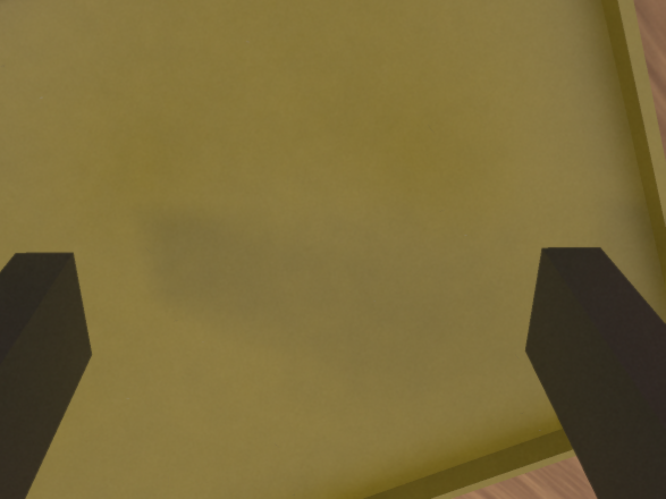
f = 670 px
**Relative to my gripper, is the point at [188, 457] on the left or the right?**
left

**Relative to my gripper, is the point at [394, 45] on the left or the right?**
right

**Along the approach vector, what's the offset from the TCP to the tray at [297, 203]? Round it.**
3 cm

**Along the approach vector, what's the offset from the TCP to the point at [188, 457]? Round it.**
3 cm

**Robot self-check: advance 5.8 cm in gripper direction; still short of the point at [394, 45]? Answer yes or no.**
no

